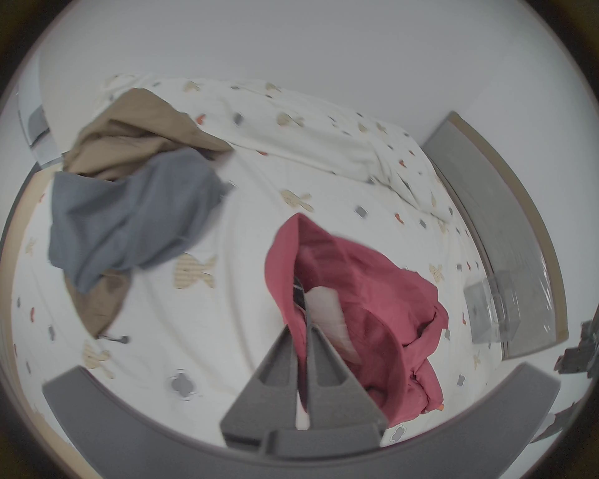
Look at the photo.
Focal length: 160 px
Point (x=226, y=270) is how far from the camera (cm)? Around 24.7 cm.
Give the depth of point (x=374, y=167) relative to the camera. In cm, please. Around 45.8 cm.
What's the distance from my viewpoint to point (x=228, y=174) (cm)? Around 34.1 cm.
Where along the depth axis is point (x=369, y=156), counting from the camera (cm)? Around 44.1 cm.
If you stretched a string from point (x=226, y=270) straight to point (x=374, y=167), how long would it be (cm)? Around 49.8 cm.
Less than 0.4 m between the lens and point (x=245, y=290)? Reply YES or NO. YES.
